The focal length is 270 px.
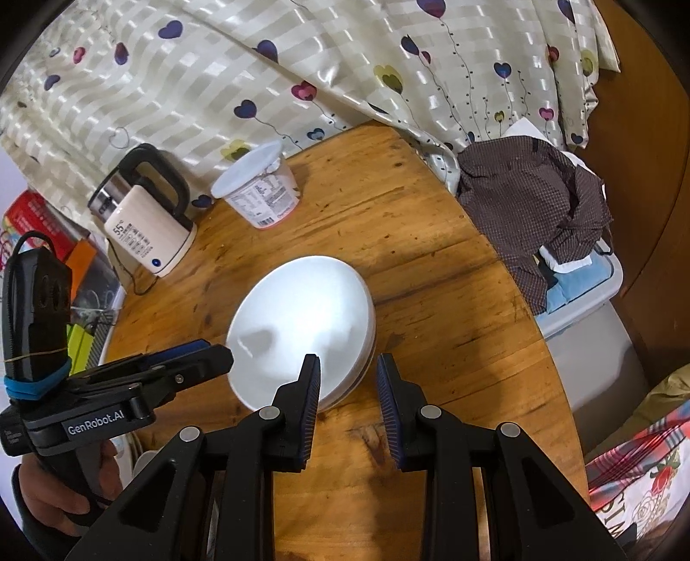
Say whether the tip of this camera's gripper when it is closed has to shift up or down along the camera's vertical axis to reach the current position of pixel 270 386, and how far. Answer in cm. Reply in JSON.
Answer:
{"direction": "down", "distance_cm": 2.4}

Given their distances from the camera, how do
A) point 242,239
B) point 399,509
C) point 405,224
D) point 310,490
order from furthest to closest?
point 242,239 > point 405,224 > point 310,490 > point 399,509

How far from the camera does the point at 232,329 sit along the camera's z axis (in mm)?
184

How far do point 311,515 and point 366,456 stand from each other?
0.216 feet

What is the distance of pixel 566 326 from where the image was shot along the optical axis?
41.5 centimetres

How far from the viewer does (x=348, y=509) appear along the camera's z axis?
0.139m

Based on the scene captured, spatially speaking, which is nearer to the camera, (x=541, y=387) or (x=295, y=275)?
(x=541, y=387)

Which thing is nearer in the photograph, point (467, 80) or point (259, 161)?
point (259, 161)

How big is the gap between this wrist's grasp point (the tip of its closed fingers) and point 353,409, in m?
0.071

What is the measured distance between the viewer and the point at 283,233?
337 millimetres

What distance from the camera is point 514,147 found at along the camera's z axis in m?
0.411

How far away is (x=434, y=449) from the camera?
0.063m

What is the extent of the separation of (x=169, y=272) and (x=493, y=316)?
1.810 feet

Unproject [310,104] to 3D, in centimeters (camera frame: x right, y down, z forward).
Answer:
(-7.1, -38.6, 44.0)

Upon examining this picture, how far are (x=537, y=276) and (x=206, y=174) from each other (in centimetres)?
72.2

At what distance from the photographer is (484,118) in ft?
1.640

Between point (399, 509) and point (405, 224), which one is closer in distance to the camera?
point (399, 509)

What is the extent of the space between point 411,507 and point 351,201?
1.041 ft

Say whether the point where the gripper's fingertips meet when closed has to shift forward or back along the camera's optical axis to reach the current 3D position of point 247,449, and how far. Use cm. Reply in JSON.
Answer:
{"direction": "back", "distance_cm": 7.0}

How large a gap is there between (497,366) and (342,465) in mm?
128

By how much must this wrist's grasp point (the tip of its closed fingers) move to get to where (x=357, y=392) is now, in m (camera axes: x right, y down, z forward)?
(0.008, 0.036, 0.057)

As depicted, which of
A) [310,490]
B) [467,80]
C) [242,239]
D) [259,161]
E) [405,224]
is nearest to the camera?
[310,490]

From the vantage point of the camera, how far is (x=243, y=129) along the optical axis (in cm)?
45.5

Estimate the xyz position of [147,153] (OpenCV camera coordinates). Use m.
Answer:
(-0.351, -0.248, 0.325)

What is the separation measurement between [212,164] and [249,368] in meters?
0.491

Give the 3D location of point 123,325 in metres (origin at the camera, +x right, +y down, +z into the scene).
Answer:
(-0.520, 0.076, 0.459)

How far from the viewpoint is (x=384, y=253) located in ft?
0.810
